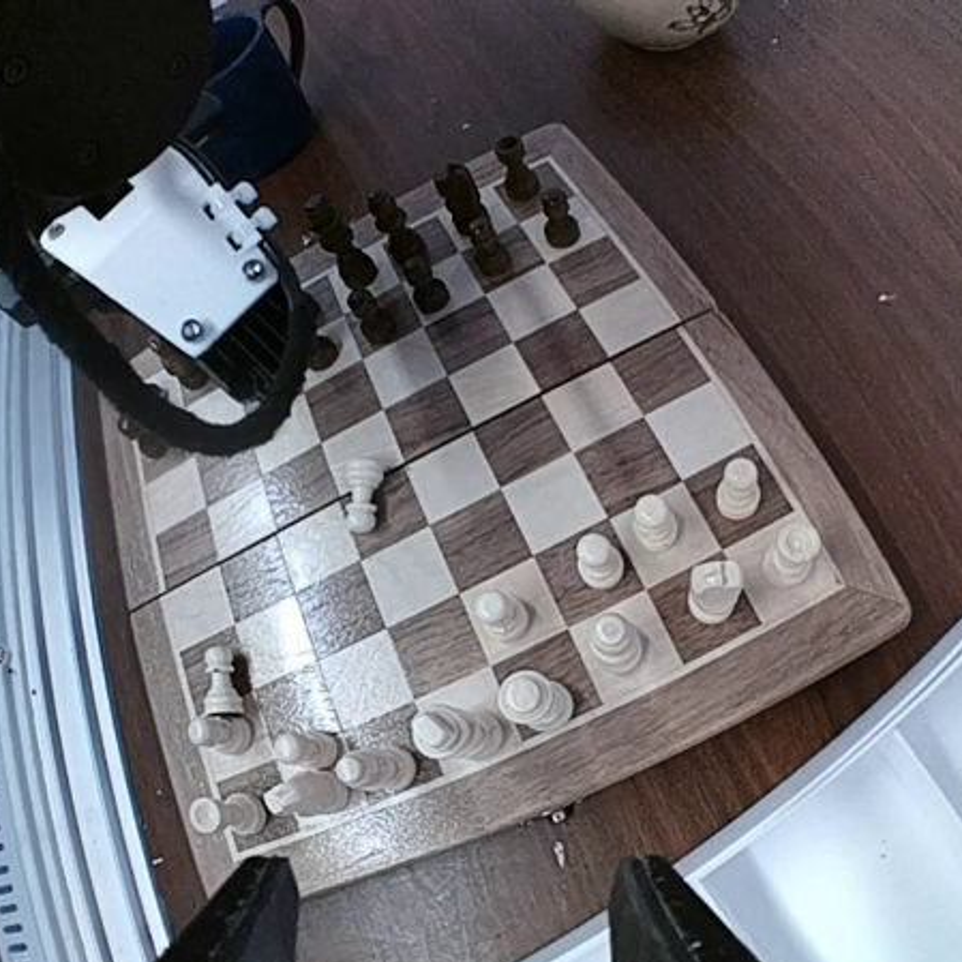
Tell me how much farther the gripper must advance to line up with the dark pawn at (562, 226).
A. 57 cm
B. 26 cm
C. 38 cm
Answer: B
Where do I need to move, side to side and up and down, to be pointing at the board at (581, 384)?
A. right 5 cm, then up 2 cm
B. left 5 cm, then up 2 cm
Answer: A
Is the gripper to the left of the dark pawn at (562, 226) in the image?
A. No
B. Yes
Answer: B
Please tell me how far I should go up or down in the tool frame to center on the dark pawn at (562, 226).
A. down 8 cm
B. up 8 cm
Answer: B
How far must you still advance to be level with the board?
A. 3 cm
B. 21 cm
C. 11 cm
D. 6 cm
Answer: B
